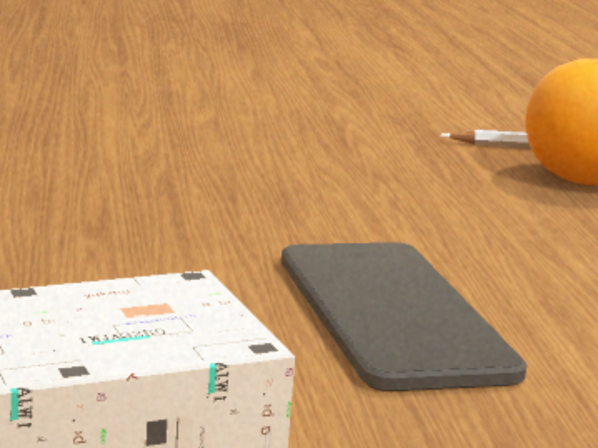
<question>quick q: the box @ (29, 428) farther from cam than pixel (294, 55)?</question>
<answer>no</answer>
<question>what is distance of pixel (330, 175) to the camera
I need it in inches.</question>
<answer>30.2 inches</answer>
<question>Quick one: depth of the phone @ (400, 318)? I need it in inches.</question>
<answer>21.9 inches</answer>
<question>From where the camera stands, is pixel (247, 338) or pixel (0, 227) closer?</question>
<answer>pixel (247, 338)</answer>
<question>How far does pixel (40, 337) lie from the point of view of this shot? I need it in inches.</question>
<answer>13.9 inches</answer>
